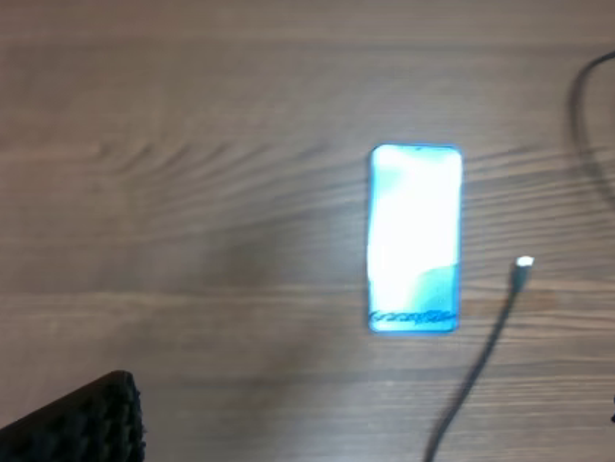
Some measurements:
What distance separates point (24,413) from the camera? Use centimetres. About 39.8 centimetres.
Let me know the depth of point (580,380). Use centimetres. About 39.0 centimetres.
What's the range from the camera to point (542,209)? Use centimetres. About 39.8 centimetres.
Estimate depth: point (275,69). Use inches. About 16.1 inches.
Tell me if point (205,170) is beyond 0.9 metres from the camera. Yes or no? No.
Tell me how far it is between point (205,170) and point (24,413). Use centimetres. About 23.4 centimetres.
